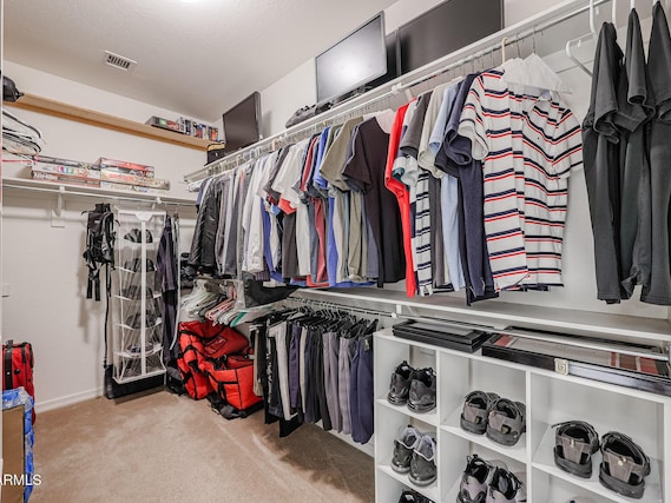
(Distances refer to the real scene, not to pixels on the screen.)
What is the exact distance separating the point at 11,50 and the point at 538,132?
3366 mm

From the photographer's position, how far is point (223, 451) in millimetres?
2020

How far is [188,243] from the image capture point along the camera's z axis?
3440 millimetres

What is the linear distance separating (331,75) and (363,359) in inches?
64.2

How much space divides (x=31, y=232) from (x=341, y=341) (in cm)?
263

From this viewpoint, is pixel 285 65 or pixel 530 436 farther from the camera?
pixel 285 65

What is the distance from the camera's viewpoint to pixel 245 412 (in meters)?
2.43

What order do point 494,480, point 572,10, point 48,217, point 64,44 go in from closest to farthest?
point 572,10
point 494,480
point 64,44
point 48,217

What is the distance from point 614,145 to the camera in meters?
0.97

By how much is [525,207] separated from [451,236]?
0.90 ft

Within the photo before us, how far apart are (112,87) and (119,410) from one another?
270cm

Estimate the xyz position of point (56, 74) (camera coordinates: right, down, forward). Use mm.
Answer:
(-2260, -1430, 2639)

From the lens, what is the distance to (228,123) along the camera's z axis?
2.89 meters

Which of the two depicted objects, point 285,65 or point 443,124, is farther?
point 285,65

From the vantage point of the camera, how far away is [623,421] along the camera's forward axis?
3.95 ft

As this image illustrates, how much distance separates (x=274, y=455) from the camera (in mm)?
1973

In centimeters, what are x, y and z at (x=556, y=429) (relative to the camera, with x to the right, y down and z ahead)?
(85, 69, 127)

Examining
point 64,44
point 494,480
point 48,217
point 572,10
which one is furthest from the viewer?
point 48,217

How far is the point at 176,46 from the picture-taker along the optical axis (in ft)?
7.48

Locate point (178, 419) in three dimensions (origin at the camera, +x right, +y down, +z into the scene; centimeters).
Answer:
(-115, 124, 240)

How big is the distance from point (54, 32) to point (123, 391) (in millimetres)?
2697

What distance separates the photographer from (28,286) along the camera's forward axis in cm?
254

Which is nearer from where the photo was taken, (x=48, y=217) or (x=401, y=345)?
(x=401, y=345)
